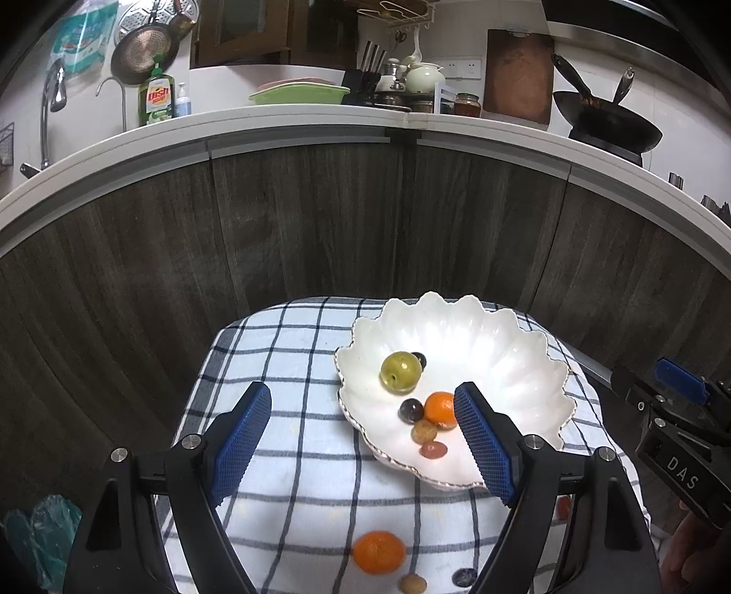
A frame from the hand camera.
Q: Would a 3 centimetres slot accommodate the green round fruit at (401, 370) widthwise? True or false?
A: False
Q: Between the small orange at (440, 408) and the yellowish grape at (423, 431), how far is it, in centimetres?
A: Around 3.0 centimetres
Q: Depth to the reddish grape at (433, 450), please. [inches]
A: Around 10.1 inches
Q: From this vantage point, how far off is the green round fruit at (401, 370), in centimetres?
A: Around 31.5 centimetres
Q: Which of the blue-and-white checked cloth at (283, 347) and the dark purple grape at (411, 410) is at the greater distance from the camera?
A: The blue-and-white checked cloth
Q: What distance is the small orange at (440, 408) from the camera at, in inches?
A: Around 10.8 inches
